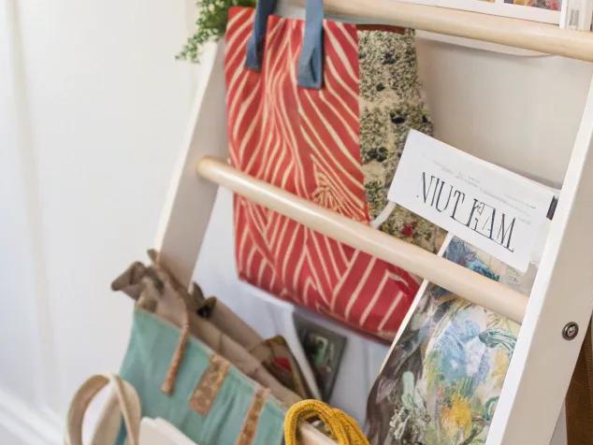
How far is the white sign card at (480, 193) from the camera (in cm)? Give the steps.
Opposite edges: (395, 171), (546, 236)
Actual size ≈ 15.3 cm
Size in the image = √((546 - 395)² + (236 - 171)²) = 164 px
Focal length ≈ 1390 px
Depth = focal length · actual size / size in the image = 1390 · 15.3 / 164 = 129.7 cm
